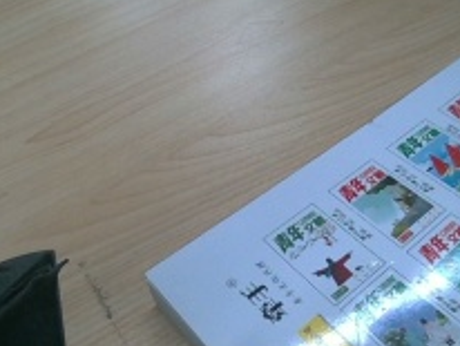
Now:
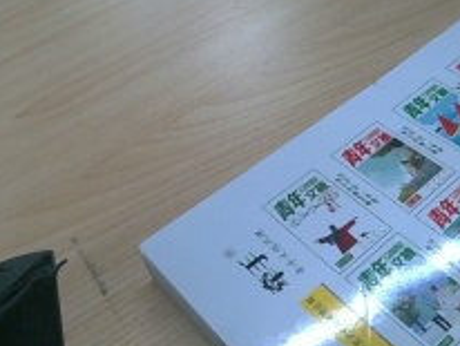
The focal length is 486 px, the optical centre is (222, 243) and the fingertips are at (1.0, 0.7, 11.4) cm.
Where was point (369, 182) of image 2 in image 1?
[364, 217]
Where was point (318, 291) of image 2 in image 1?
[314, 321]
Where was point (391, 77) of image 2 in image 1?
[386, 116]
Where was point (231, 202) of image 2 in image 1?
[233, 233]
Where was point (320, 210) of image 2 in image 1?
[317, 244]
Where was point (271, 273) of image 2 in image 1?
[270, 303]
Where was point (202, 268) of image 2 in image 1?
[204, 297]
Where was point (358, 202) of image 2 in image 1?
[353, 236]
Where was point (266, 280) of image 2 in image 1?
[266, 309]
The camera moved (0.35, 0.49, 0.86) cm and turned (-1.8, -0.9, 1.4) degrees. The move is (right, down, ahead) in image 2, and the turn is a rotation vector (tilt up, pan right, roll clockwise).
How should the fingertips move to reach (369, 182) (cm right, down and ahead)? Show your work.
Match in image 1: (364, 217)
Lens distortion: small
With the camera's turn undone = (364, 217) rotated by (1.8, 0.9, -1.4) degrees = (372, 198)
Parallax in y = 198 − 182 = 16 px
Pixels from centre = 198 − 243 = -45 px
Depth = (focal length × move down − pixels from centre × move ahead) / parallax = (486 × 0.49 − (-45) × 0.86) / 16 = (238.14 − (-38.7)) / 16 = 276.84 / 16 = 17.3 cm
Right of the camera = (x − centre x) × depth / focal length = (369 − 222) × 17.3 / 486 = 5.2 cm
Down from the camera = (y − centre y) × depth / focal length = (182 − 243) × 17.3 / 486 = -2.2 cm
Offset = (right, down, depth) − fingertips = (5.2, -2.2, 17.3) − (1.0, 0.7, 11.4) = (4.2, -2.9, 5.9) cm
Would the fingertips close on that exact spot? no
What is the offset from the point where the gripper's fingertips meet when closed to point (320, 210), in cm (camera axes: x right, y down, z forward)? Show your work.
Match in image 1: (317, 244)
Lens distortion: small
With the camera's turn undone = (317, 244) rotated by (1.8, 0.9, -1.4) degrees = (325, 226)
Parallax in y = 226 − 210 = 16 px
Pixels from centre = 226 − 243 = -17 px
Depth = (focal length × move down − pixels from centre × move ahead) / parallax = (486 × 0.49 − (-17) × 0.86) / 16 = (238.14 − (-14.62)) / 16 = 252.76 / 16 = 15.8 cm
Right of the camera = (x − centre x) × depth / focal length = (320 − 222) × 15.8 / 486 = 3.2 cm
Down from the camera = (y − centre y) × depth / focal length = (210 − 243) × 15.8 / 486 = -1.1 cm
Offset = (right, down, depth) − fingertips = (3.2, -1.1, 15.8) − (1.0, 0.7, 11.4) = (2.2, -1.8, 4.4) cm
Would the fingertips close on that exact spot? no
